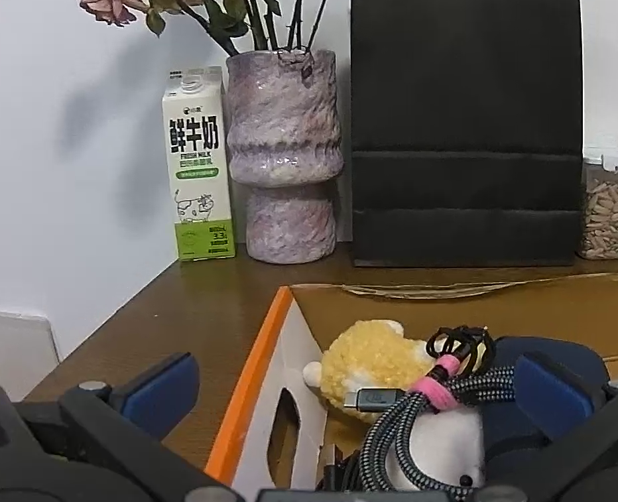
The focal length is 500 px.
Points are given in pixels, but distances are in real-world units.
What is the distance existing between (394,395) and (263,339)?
73mm

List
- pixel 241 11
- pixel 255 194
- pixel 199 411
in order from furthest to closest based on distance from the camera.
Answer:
pixel 255 194 > pixel 241 11 > pixel 199 411

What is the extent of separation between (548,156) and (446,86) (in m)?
0.135

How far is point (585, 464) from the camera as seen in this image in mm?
63

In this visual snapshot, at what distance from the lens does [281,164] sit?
530mm

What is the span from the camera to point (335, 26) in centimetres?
58.1

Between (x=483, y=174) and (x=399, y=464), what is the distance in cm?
39.9

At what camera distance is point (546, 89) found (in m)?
0.462

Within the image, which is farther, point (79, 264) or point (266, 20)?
point (79, 264)

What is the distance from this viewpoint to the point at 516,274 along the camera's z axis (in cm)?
50.2

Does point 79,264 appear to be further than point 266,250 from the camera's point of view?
Yes

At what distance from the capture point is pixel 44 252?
0.789m

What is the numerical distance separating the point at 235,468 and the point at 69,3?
0.750 meters

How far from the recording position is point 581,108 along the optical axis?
456mm

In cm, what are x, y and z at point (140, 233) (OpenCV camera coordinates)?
(-26.1, -2.5, 73.6)

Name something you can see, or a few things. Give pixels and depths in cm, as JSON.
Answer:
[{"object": "pink strap", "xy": [434, 392], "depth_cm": 20.9}]

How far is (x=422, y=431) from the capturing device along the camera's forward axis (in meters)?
0.210

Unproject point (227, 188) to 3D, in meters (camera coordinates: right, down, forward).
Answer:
(-0.098, -0.075, 0.588)
